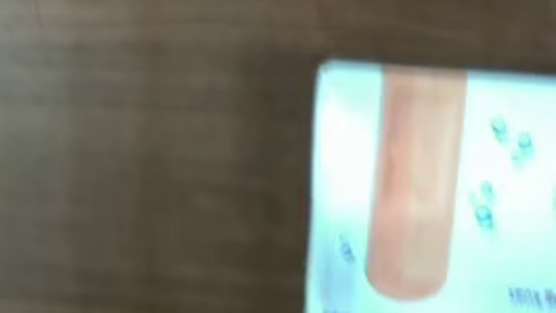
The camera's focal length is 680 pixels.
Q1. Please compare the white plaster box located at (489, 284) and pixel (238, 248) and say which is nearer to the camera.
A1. white plaster box located at (489, 284)

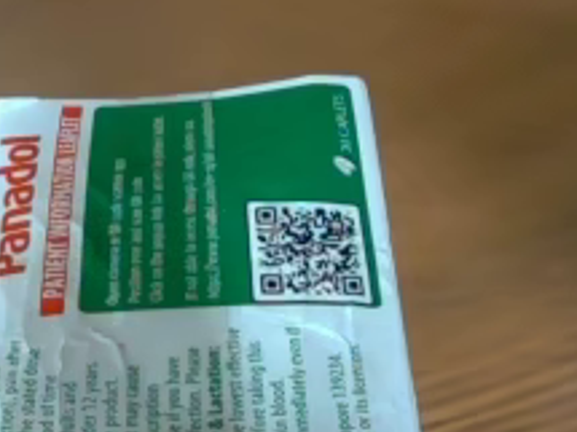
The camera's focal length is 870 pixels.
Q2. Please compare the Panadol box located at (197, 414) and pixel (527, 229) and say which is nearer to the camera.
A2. Panadol box located at (197, 414)

